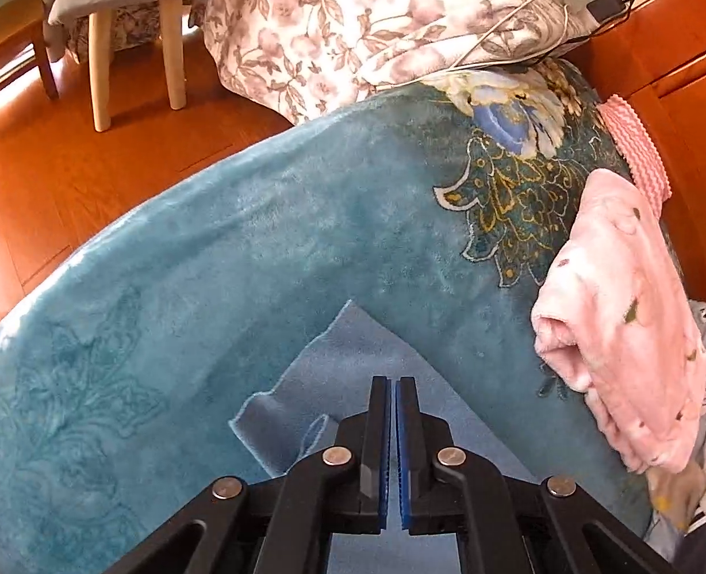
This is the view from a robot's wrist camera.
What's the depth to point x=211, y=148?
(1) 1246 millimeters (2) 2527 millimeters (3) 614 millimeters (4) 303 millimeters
(3)
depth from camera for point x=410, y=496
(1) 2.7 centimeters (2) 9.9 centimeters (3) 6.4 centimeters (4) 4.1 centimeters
(3)
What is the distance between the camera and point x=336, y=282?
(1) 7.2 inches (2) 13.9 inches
(1)
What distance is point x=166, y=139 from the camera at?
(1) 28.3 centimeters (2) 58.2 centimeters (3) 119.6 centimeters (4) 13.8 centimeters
(2)
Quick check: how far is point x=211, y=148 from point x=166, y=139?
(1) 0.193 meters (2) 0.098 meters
(2)
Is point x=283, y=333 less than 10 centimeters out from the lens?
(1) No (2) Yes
(1)
